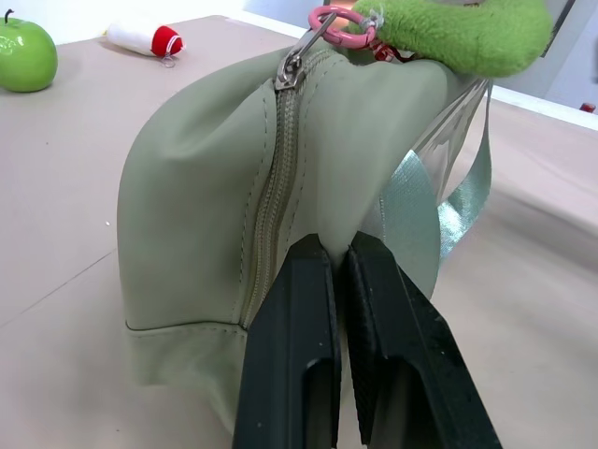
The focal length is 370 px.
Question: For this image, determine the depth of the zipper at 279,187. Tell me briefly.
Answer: It's about 10.5 cm away.

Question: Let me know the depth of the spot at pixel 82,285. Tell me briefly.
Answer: It's about 22.5 cm away.

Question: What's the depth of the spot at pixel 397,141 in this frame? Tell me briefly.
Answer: It's roughly 8.8 cm from the lens.

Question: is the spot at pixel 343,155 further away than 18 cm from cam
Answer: no

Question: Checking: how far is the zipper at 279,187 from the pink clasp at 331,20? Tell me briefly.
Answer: Close to 5.5 cm.

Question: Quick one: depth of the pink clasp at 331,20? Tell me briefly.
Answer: Somewhere near 11.4 cm.

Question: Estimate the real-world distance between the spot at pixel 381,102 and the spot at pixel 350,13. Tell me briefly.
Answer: It's about 4.3 cm.

